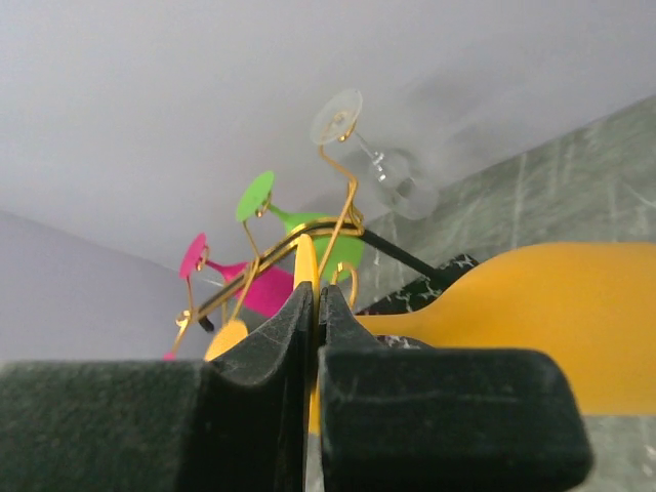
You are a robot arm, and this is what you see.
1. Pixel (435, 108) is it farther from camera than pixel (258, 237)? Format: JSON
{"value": false}
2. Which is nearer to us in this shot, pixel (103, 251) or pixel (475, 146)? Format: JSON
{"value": "pixel (475, 146)"}
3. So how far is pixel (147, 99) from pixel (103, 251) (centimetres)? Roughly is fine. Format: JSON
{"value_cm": 51}
